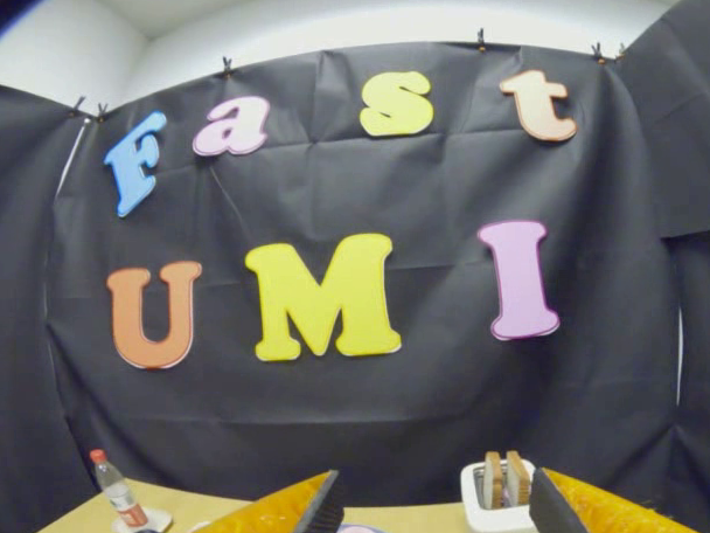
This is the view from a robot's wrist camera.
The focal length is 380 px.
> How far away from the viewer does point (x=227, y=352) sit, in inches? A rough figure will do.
about 33 inches
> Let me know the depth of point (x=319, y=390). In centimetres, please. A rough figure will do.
about 80 centimetres
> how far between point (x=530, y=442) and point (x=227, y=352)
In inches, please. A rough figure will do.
about 30 inches
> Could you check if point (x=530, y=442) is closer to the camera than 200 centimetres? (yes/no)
yes
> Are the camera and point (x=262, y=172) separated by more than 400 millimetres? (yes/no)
yes
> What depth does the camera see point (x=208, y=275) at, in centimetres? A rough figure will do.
about 90 centimetres
